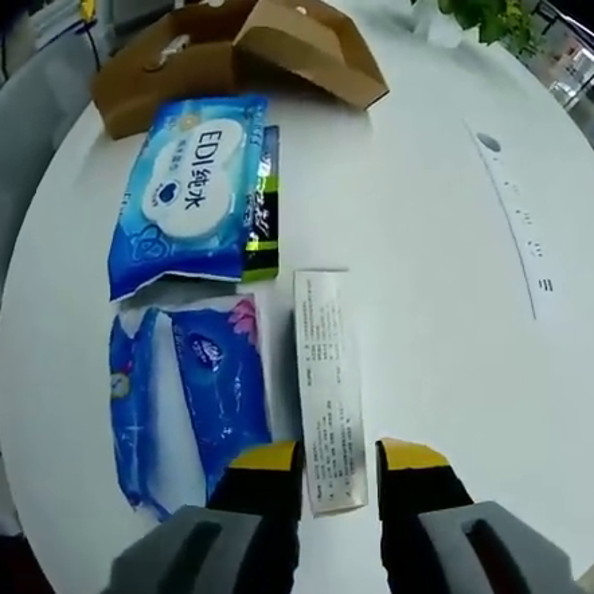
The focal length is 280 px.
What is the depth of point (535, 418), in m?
0.208
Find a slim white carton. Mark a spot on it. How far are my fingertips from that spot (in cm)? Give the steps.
Where the fingertips would meet: pixel (362, 433), depth ≈ 12.8 cm
Slim white carton: pixel (324, 391), depth ≈ 12.1 cm
Forward = object depth − fingertip depth = 12.1 − 12.8 = -0.7 cm
Right of the fingertips ≈ -1.7 cm
Down from the fingertips ≈ -2.3 cm
Straight-line distance = √(forward² + right² + down²) = √((-0.7)² + (-1.7)² + (-2.3)²) = 2.9 cm
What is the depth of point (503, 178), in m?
0.279
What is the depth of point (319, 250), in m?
0.206
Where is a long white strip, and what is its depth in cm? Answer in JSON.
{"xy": [514, 222], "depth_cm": 26.0}
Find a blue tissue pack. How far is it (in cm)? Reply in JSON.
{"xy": [198, 402], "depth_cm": 11.4}
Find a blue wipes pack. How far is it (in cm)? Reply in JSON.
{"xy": [192, 196], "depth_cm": 16.0}
